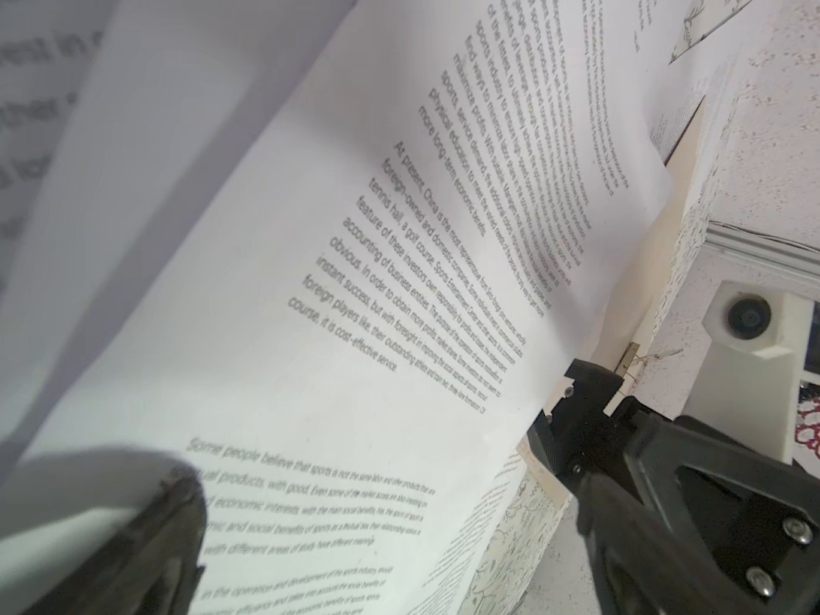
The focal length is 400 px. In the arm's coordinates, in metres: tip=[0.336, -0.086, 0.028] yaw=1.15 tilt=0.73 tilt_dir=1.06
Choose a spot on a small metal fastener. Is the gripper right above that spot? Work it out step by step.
Small metal fastener: at (760, 579)
Spot straight below the gripper: (324, 420)
Gap right in the picture ~ 0.100 m
Gap up in the picture ~ -0.062 m
Picture right, in the arm's axes = (cos(yaw), sin(yaw)) = (cos(1.15), sin(1.15)) = (0.408, 0.913)
Picture up, in the arm's axes = (-sin(yaw), cos(yaw)) = (-0.913, 0.408)
Move = gap right * picture right + gap up * picture up = 0.100 * (0.408, 0.913) + (-0.062) * (-0.913, 0.408) = (0.097, 0.066) m
New position = tip + move = (0.336, -0.086) + (0.097, 0.066) = (0.433, -0.020) m
Distance to move = sqrt(0.097**2 + 0.066**2) = 0.117 m
Lined up (within 0.02 m)? 0.117 >= 0.02, so no
